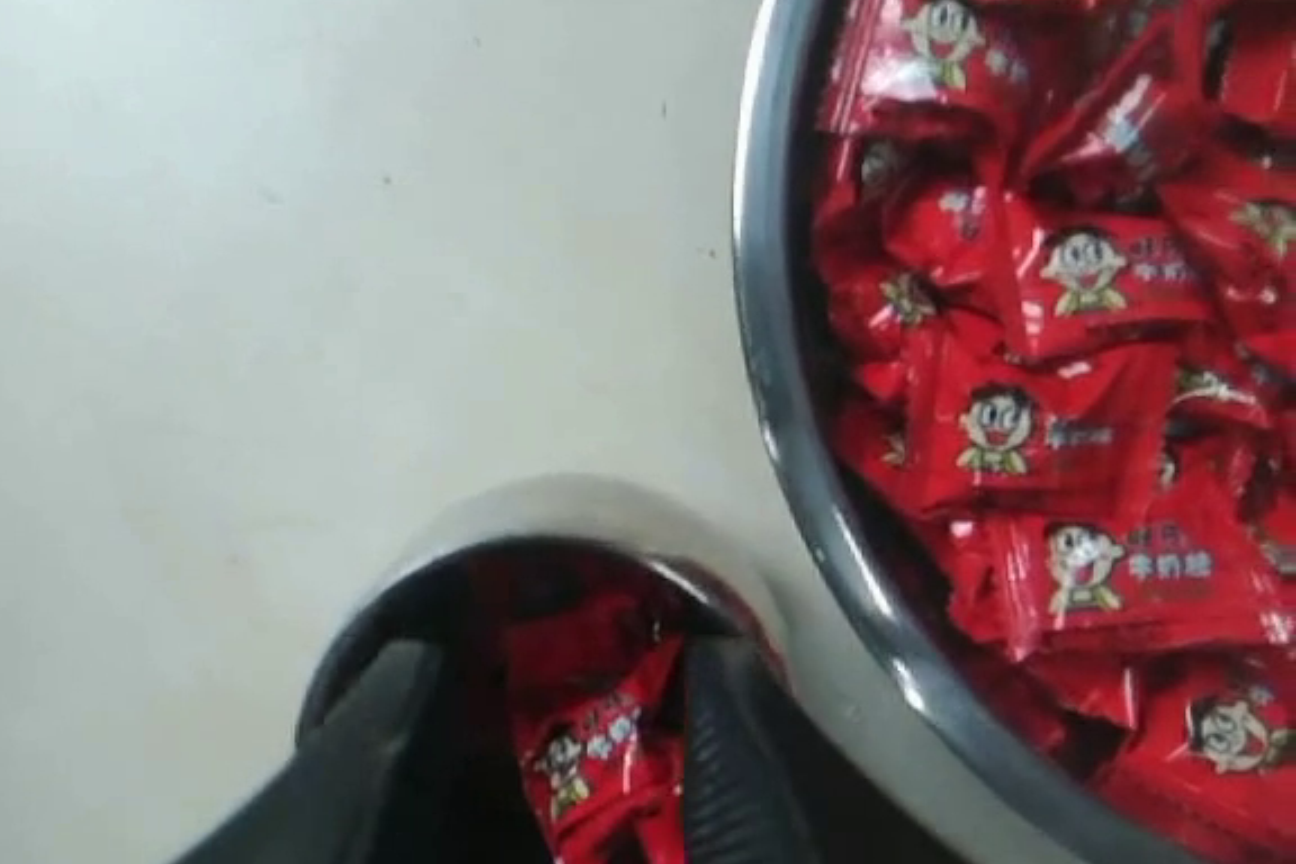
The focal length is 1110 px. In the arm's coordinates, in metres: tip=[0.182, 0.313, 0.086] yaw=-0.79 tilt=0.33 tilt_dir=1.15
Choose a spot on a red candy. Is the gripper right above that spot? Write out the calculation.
Red candy: pixel (588, 754)
Going straight down, the gripper lands at: (610, 594)
Error right in the picture ≈ -0.003 m
Error up in the picture ≈ -0.025 m
Picture right, in the arm's axes = (cos(yaw), sin(yaw)) = (cos(-0.79), sin(-0.79)) = (0.704, -0.710)
Picture up, in the arm's axes = (-sin(yaw), cos(yaw)) = (0.710, 0.704)
Move = error right * picture right + error up * picture up = -0.003 * (0.704, -0.710) + (-0.025) * (0.710, 0.704) = (-0.020, -0.015) m
Target = tip + move = (0.182, 0.313) + (-0.020, -0.015) = (0.162, 0.298) m
Distance to move = sqrt((-0.020)^2 + (-0.015)^2) = 0.025 m
Lined up (within 0.02 m)? 0.025 >= 0.02, so no
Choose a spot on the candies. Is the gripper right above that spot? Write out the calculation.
Candies: pixel (1049, 383)
Going straight down, the gripper lands at: (610, 594)
Error right in the picture ≈ 0.071 m
Error up in the picture ≈ 0.037 m
Picture right, in the arm's axes = (cos(yaw), sin(yaw)) = (cos(-0.79), sin(-0.79)) = (0.704, -0.710)
Picture up, in the arm's axes = (-sin(yaw), cos(yaw)) = (0.710, 0.704)
Move = error right * picture right + error up * picture up = 0.071 * (0.704, -0.710) + 0.037 * (0.710, 0.704) = (0.076, -0.024) m
Target = tip + move = (0.182, 0.313) + (0.076, -0.024) = (0.258, 0.289) m
Distance to move = sqrt(0.076^2 + (-0.024)^2) = 0.080 m
Lined up (within 0.02 m)? 0.080 >= 0.02, so no
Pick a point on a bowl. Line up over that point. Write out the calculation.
Bowl: pixel (768, 271)
Going straight down, the gripper lands at: (610, 594)
Error right in the picture ≈ 0.025 m
Error up in the picture ≈ 0.054 m
Picture right, in the arm's axes = (cos(yaw), sin(yaw)) = (cos(-0.79), sin(-0.79)) = (0.704, -0.710)
Picture up, in the arm's axes = (-sin(yaw), cos(yaw)) = (0.710, 0.704)
Move = error right * picture right + error up * picture up = 0.025 * (0.704, -0.710) + 0.054 * (0.710, 0.704) = (0.056, 0.020) m
Target = tip + move = (0.182, 0.313) + (0.056, 0.020) = (0.238, 0.333) m
Distance to move = sqrt(0.056^2 + 0.020^2) = 0.059 m
Already lined up (within 0.02 m)? 0.059 >= 0.02, so no
